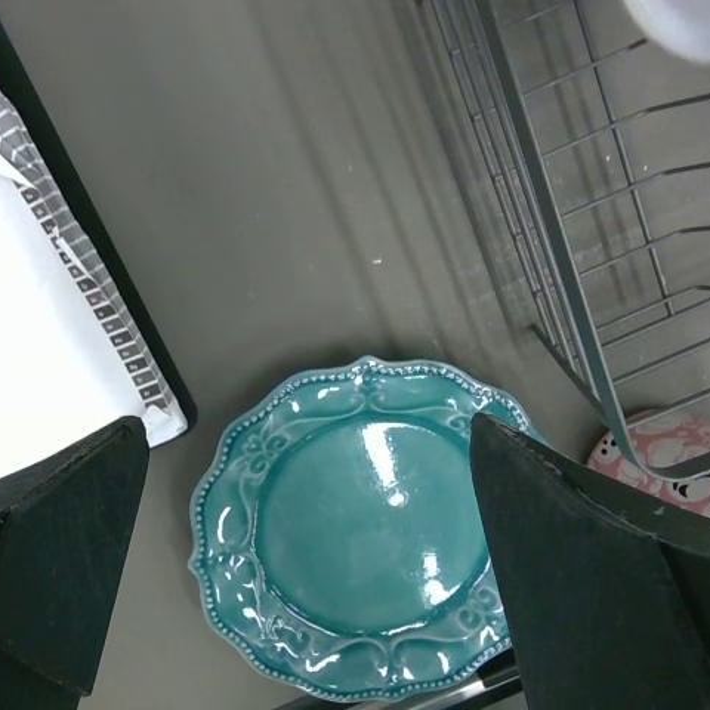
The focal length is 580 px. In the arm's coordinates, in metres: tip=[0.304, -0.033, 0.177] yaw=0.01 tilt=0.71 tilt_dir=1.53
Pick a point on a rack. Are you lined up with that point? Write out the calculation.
Rack: at (641, 281)
Where the gripper would land if lowered straight down: (295, 343)
Offset right in the image ≈ 0.187 m
Offset up in the image ≈ 0.032 m
Image right, in the arm's axes = (cos(yaw), sin(yaw)) = (cos(0.01), sin(0.01)) = (1.000, 0.010)
Image up, in the arm's axes = (-sin(yaw), cos(yaw)) = (-0.010, 1.000)
Move = offset right * image right + offset up * image up = 0.187 * (1.000, 0.010) + 0.032 * (-0.010, 1.000) = (0.187, 0.034) m
Goal = tip + move = (0.304, -0.033) + (0.187, 0.034) = (0.491, 0.001) m
Distance to move = sqrt(0.187^2 + 0.034^2) = 0.190 m
Lined up (within 0.02 m)? 0.190 >= 0.02, so no
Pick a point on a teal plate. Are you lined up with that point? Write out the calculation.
Teal plate: at (342, 568)
Where the gripper would land if lowered straight down: (295, 343)
Offset right in the image ≈ 0.026 m
Offset up in the image ≈ -0.130 m
Image right, in the arm's axes = (cos(yaw), sin(yaw)) = (cos(0.01), sin(0.01)) = (1.000, 0.010)
Image up, in the arm's axes = (-sin(yaw), cos(yaw)) = (-0.010, 1.000)
Move = offset right * image right + offset up * image up = 0.026 * (1.000, 0.010) + (-0.130) * (-0.010, 1.000) = (0.027, -0.130) m
Goal = tip + move = (0.304, -0.033) + (0.027, -0.130) = (0.331, -0.163) m
Distance to move = sqrt(0.027^2 + (-0.130)^2) = 0.133 m
Lined up (within 0.02 m)? 0.133 >= 0.02, so no
